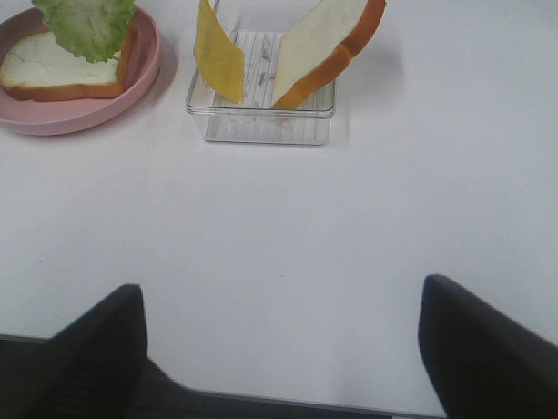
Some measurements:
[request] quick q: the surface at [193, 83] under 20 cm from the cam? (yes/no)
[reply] no
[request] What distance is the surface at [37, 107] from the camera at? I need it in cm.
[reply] approximately 46.9 cm
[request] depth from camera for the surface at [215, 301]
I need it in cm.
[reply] approximately 35.1 cm
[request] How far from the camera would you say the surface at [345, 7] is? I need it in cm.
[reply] approximately 38.7 cm
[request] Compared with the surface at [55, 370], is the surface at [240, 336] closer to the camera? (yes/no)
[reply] no
